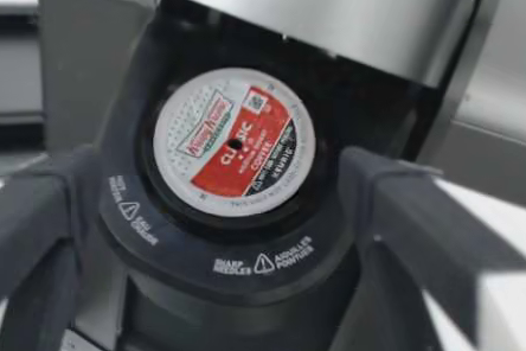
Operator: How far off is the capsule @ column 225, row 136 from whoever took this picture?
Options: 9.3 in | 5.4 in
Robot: 9.3 in
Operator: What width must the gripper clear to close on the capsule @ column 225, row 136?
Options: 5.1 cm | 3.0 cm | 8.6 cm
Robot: 5.1 cm
